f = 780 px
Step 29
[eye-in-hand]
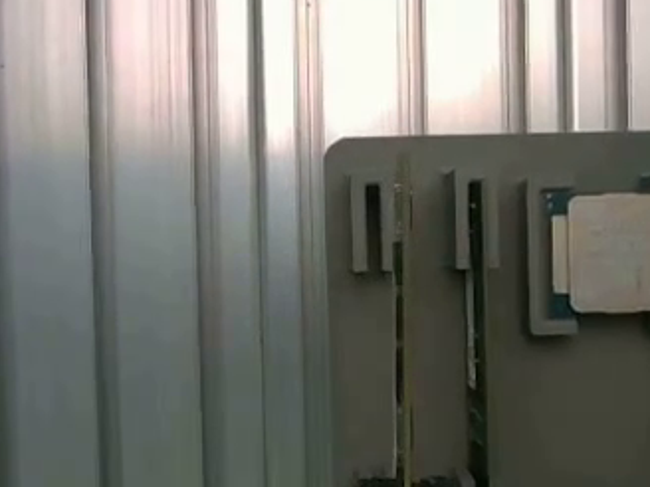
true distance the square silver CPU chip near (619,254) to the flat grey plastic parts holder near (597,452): 3.0 in
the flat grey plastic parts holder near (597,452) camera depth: 11.4 in
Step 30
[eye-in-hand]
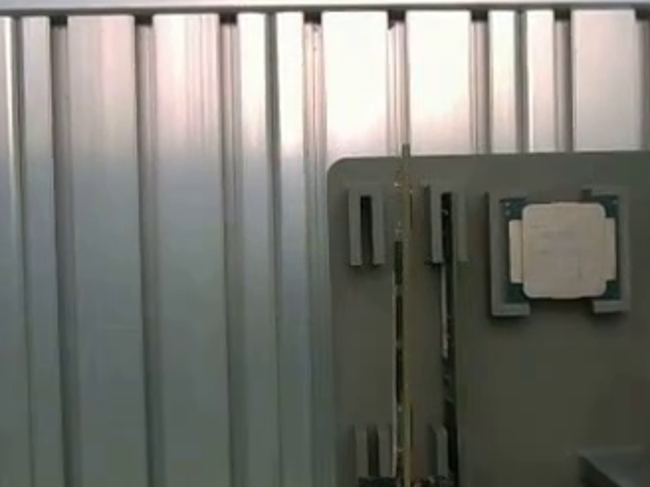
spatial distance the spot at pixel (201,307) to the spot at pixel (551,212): 6.7 in
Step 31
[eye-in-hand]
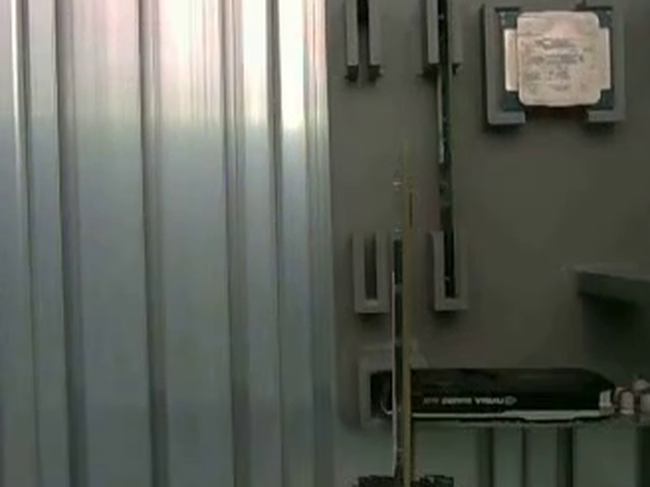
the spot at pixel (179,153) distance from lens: 14.9 in
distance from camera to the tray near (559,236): 14.5 in
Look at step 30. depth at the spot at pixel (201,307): 14.7 in
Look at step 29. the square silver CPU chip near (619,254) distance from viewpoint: 10.9 in
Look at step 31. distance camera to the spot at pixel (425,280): 14.4 in
